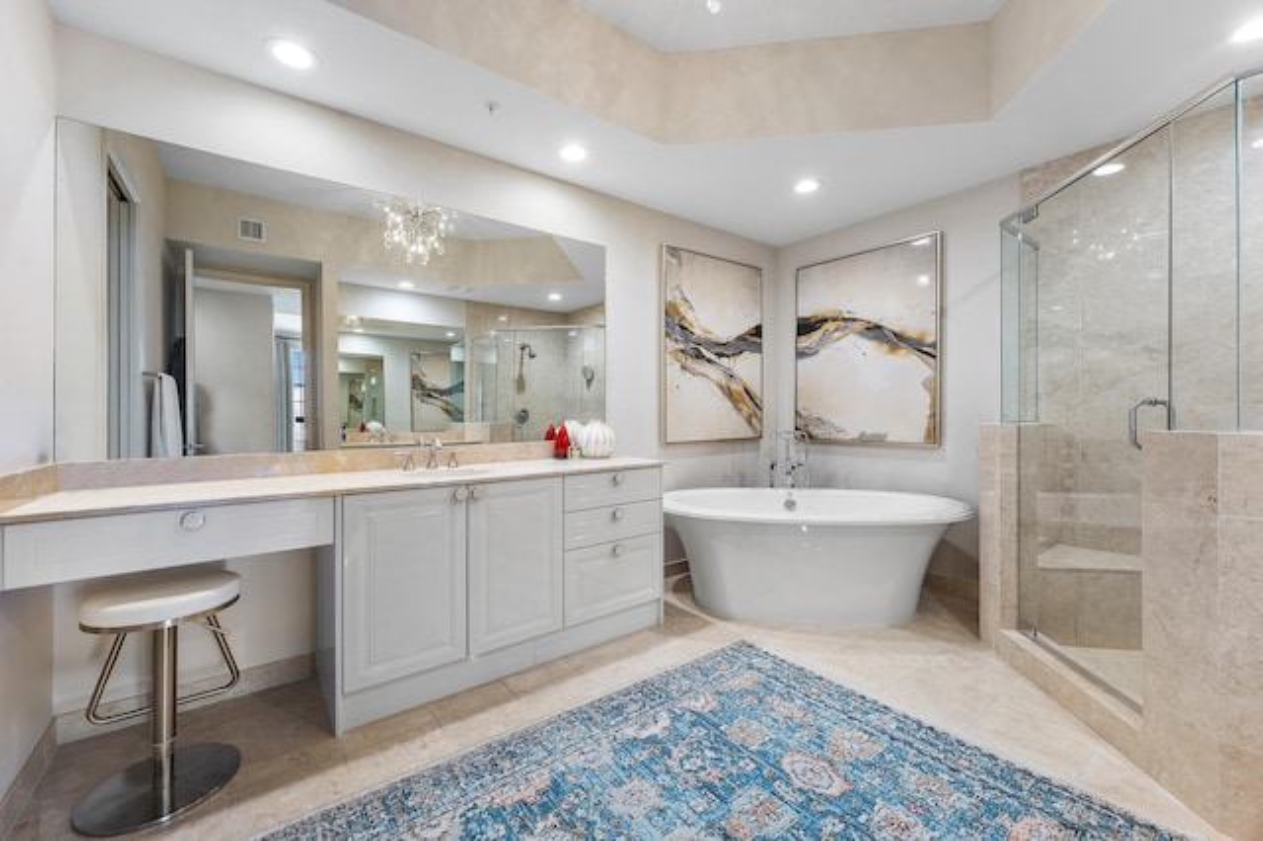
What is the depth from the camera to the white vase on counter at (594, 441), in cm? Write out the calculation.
Edge pixels: (573, 439), (615, 439)
Physical size across the line of sight ≈ 23.2 cm
Size in the image = 615 - 573 = 42 px
Focal length ≈ 530 px
Depth = focal length * physical size / size in the image = 530 * 23.2 / 42 = 292.8 cm
